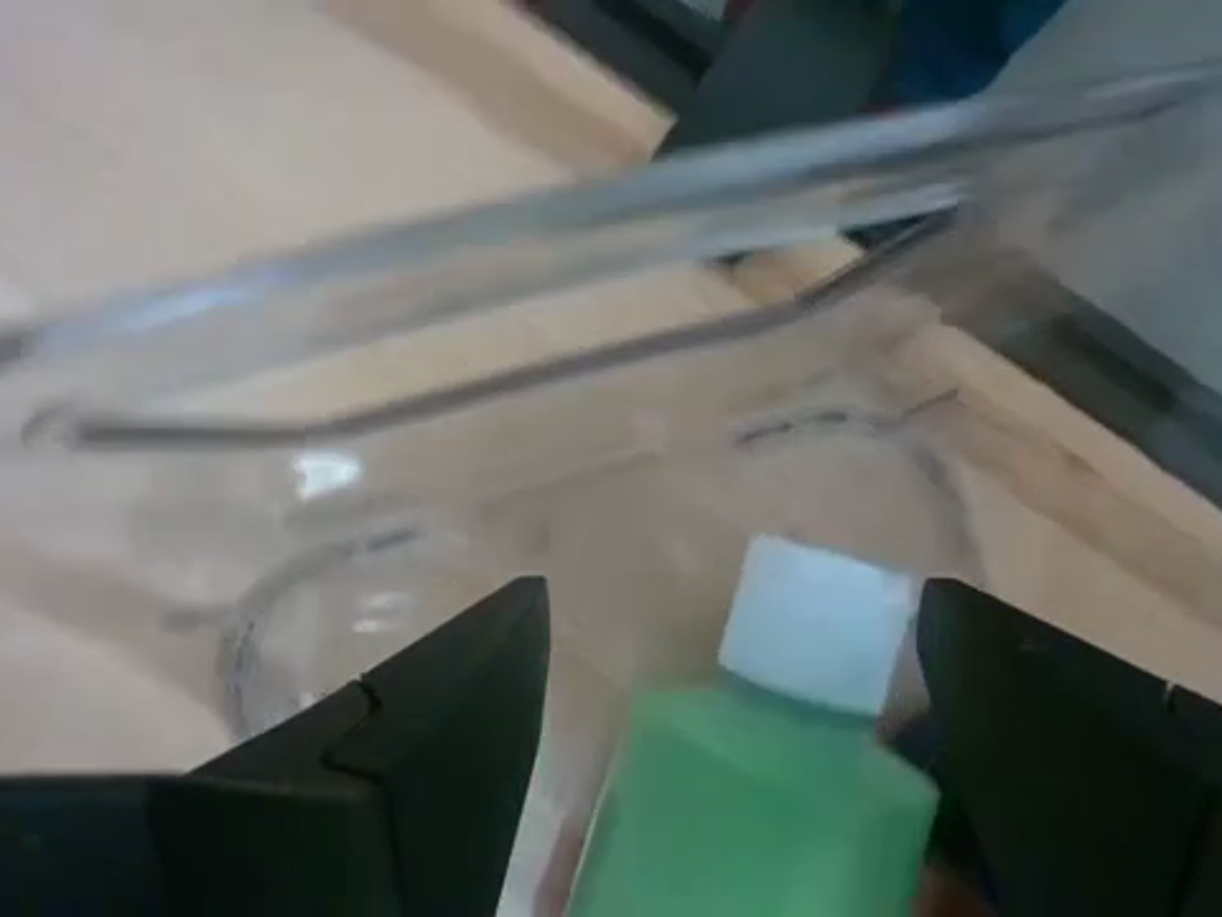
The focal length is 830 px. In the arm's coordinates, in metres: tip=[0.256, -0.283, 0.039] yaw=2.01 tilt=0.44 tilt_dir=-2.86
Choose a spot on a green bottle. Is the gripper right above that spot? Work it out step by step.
Green bottle: at (754, 790)
Where the gripper would land: (728, 597)
Error right in the image ≈ 0.000 m
Error up in the image ≈ -0.025 m
Image right, in the arm's axes = (cos(yaw), sin(yaw)) = (cos(2.01), sin(2.01)) = (-0.425, 0.905)
Image up, in the arm's axes = (-sin(yaw), cos(yaw)) = (-0.905, -0.425)
Move = error right × image right + error up × image up = 0.000 × (-0.425, 0.905) + (-0.025) × (-0.905, -0.425) = (0.023, 0.011) m
Target = tip + move = (0.256, -0.283) + (0.023, 0.011) = (0.279, -0.272) m
Distance to move = √(0.023² + 0.011²) = 0.025 m
Lined up (within 0.02 m)? 0.025 ≥ 0.02, so no
